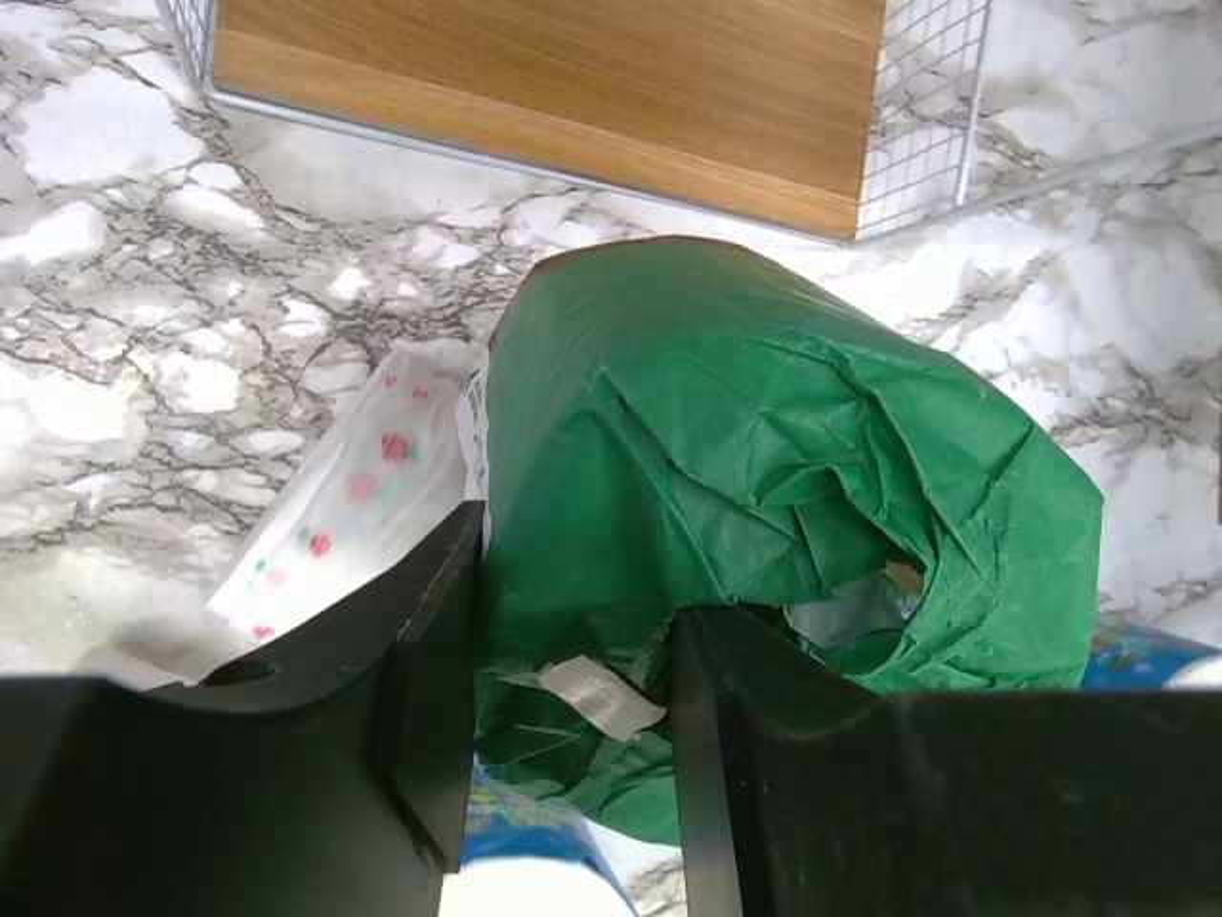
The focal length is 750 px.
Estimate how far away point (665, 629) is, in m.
0.114
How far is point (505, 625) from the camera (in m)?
0.115
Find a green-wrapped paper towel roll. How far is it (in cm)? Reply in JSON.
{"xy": [715, 438], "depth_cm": 10.5}
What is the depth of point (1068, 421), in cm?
45.9
